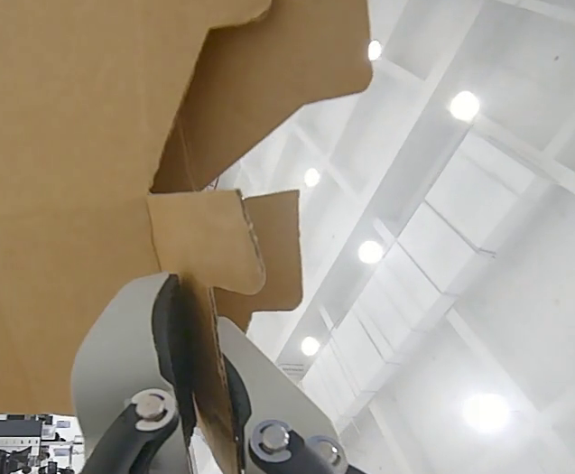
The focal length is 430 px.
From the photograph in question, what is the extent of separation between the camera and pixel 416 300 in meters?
5.511

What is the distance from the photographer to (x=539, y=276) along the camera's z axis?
14.515ft

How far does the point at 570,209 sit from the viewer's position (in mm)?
4298

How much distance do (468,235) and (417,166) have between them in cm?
128.3

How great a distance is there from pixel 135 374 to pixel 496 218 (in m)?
5.192

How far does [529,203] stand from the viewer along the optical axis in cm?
455.3

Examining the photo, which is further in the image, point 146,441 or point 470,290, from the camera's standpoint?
point 470,290

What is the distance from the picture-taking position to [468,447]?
4706 millimetres

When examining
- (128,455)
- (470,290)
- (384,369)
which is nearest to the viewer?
(128,455)

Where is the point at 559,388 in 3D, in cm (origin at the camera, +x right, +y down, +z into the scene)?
(252.6, 138.7, 403.6)

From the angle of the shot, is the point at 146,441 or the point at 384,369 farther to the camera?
the point at 384,369

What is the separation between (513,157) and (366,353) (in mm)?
2939

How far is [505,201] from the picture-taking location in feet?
15.567

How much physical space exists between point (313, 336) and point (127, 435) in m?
7.417

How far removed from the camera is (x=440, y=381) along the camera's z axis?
5.198 meters

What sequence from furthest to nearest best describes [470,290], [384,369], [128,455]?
1. [384,369]
2. [470,290]
3. [128,455]

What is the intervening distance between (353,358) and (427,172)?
2.685 m

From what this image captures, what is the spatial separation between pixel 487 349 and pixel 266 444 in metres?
5.226

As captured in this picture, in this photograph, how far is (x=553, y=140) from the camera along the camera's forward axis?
4.480 metres

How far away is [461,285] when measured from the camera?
5156 millimetres

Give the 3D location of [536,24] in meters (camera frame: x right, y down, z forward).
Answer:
(2.437, -2.064, 4.861)

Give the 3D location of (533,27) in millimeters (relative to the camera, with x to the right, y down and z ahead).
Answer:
(2423, -2048, 4885)
